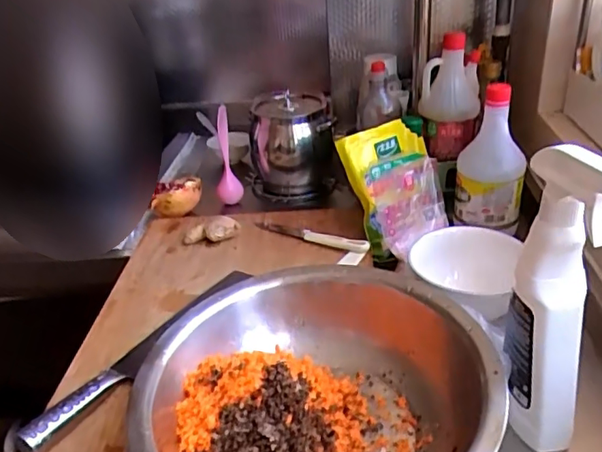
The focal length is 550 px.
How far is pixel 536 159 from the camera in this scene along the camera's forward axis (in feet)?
1.376

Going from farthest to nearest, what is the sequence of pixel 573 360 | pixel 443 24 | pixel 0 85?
pixel 443 24 > pixel 0 85 > pixel 573 360

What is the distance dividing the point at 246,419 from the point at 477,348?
206mm

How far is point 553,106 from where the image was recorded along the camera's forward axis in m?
0.836

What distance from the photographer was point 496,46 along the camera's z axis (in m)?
0.911

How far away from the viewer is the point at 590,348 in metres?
0.762

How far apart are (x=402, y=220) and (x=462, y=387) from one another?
0.301 meters

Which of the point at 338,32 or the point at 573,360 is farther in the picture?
the point at 338,32

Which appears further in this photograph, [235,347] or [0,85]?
[0,85]

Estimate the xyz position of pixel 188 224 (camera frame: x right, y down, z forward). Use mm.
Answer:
(-175, -3, 848)

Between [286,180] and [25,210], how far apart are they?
0.419 metres

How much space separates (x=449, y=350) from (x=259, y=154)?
53.7 centimetres

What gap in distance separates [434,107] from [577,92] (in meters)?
0.200

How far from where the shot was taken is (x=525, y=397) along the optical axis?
0.482 m

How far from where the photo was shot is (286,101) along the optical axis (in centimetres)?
92.7

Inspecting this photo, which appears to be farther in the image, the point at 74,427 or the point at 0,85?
the point at 0,85

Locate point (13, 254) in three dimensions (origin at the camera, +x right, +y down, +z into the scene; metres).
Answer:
(-0.475, 0.048, 0.905)

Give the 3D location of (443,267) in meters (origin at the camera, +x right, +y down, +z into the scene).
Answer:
(0.182, 0.053, 0.696)

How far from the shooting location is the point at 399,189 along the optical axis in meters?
0.742

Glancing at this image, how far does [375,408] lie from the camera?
0.519 metres

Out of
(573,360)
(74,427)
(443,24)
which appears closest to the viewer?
(573,360)

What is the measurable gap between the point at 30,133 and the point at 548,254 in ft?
2.504

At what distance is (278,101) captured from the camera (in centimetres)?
95.7
